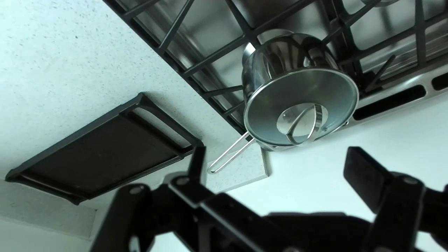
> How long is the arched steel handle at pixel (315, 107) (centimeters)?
I'd guess 6.9 centimeters.
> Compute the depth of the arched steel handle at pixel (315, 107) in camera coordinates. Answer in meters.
About 0.366 meters.
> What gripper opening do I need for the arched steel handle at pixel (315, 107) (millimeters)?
I'd put it at 44 millimeters.
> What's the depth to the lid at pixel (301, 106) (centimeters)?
Estimated at 37.3 centimeters.
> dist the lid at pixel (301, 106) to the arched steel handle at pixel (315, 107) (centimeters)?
Best guess: 1.9 centimeters.
